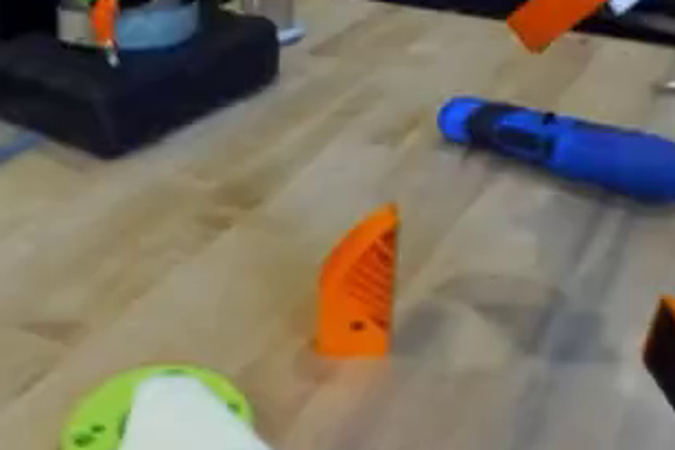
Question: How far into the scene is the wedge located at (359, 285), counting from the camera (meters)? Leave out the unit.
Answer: 0.422

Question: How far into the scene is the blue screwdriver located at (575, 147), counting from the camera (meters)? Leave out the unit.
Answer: 0.594

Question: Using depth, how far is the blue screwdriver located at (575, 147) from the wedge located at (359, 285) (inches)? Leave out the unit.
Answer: 10.4

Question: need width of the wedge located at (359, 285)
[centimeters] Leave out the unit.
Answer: 4.0

